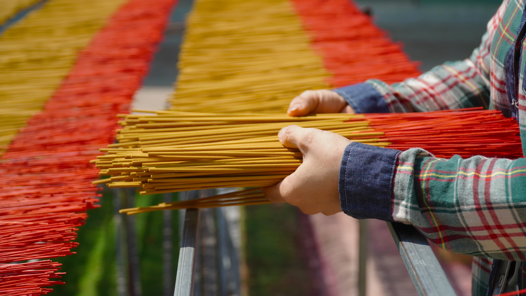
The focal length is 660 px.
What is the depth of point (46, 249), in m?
0.716
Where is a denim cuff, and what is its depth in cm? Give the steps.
Location: (367, 180)
Edge pixels: (366, 217), (367, 145)
Size in pixels = √((367 - 366)² + (217 - 145)²) = 72 px
True size ≈ 7.5 cm
Depth = focal length · true size / size in pixels = 660 · 7.5 / 72 = 68.8 cm
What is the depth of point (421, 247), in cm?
68.0
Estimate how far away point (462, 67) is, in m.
0.868
